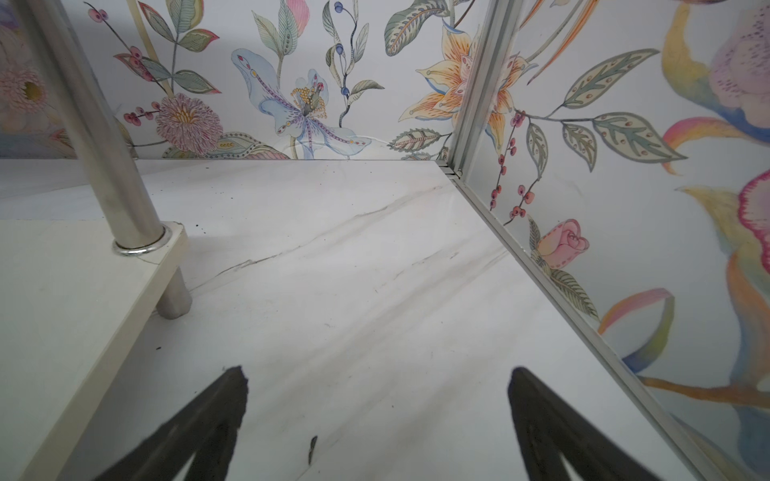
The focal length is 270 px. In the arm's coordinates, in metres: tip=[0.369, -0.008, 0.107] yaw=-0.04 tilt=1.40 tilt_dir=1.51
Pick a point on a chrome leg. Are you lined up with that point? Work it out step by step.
Chrome leg: at (175, 303)
Where the gripper would land if it went straight down: (354, 471)
Gap right in the picture ≈ -0.140 m
Gap up in the picture ≈ 0.085 m
Picture right, in the arm's axes = (cos(yaw), sin(yaw)) = (cos(-0.04), sin(-0.04)) = (0.999, -0.040)
Picture up, in the arm's axes = (-sin(yaw), cos(yaw)) = (0.040, 0.999)
Move = gap right × picture right + gap up × picture up = -0.140 × (0.999, -0.040) + 0.085 × (0.040, 0.999) = (-0.136, 0.091) m
Goal = tip + move = (0.369, -0.008) + (-0.136, 0.091) = (0.233, 0.083) m
Distance to move = √((-0.136)² + 0.091²) = 0.164 m
Lined up (within 0.02 m)? 0.164 ≥ 0.02, so no
